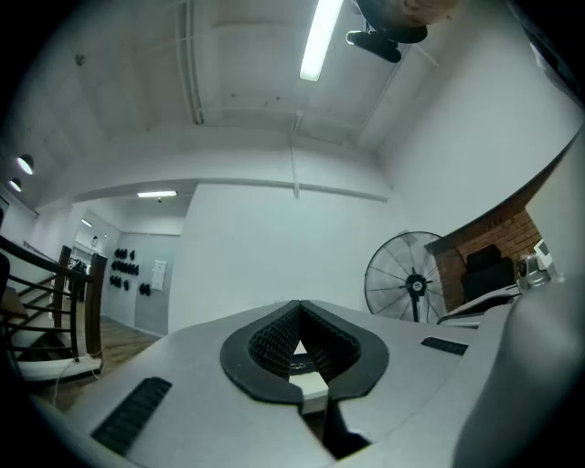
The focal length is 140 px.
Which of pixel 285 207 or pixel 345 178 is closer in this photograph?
pixel 285 207

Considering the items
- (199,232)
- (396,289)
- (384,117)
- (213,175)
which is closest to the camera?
(396,289)

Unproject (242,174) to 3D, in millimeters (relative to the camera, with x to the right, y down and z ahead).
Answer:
(-501, -583, 1246)

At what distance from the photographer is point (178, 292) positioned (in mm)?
812

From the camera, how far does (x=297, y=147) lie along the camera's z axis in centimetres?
154.0

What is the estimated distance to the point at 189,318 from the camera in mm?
762

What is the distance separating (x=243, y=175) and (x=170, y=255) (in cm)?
236.4

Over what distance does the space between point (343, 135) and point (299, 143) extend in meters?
0.737

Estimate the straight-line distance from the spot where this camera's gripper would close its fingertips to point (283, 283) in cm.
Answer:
94.8

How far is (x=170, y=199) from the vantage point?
7.897ft

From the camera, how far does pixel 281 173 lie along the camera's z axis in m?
1.337

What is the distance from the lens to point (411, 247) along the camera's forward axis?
32.10 inches

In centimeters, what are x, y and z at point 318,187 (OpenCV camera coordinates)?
(25.6, -47.5, 138.1)

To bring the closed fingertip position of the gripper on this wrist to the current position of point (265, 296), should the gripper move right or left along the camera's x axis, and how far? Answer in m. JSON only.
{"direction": "left", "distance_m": 0.213}

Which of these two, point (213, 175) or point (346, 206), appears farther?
point (346, 206)

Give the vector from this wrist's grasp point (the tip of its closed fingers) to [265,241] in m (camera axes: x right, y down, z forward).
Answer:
(-0.236, 0.013, 0.984)

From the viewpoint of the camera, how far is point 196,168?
1178mm

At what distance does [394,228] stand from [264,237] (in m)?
1.465

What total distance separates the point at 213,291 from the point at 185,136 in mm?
1965

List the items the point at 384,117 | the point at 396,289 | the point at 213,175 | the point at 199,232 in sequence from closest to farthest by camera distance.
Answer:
the point at 396,289 → the point at 199,232 → the point at 213,175 → the point at 384,117

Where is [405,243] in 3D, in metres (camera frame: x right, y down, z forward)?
(0.815, 0.074, 0.849)

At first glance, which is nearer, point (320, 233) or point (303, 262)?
point (303, 262)

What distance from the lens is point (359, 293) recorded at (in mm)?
1068

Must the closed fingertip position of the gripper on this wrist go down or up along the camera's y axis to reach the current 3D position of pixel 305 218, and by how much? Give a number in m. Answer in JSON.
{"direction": "up", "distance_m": 0.186}

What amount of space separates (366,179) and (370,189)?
0.162 meters

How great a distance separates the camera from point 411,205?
4.333 ft

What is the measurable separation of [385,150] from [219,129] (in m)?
2.370
